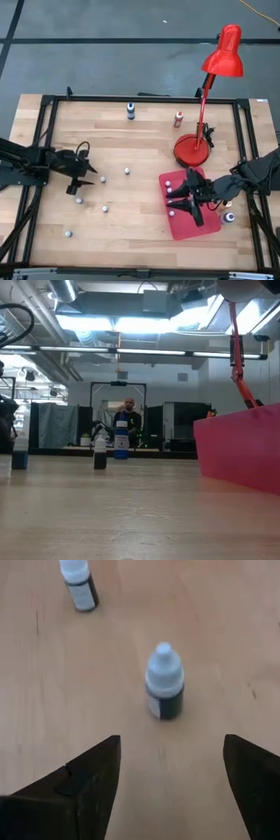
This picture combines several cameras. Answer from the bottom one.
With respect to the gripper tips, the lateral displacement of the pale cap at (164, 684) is 0.5 centimeters left.
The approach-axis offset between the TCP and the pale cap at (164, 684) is 1.1 centimeters.
